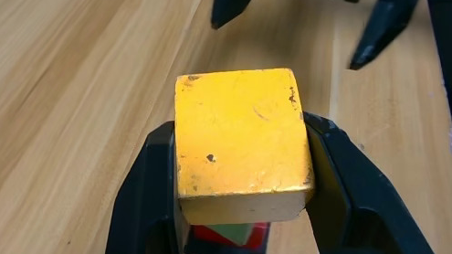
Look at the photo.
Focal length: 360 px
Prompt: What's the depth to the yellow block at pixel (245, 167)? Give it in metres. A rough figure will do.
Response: 0.10 metres.

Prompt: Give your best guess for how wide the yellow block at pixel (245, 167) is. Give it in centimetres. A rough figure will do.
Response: 4 centimetres.

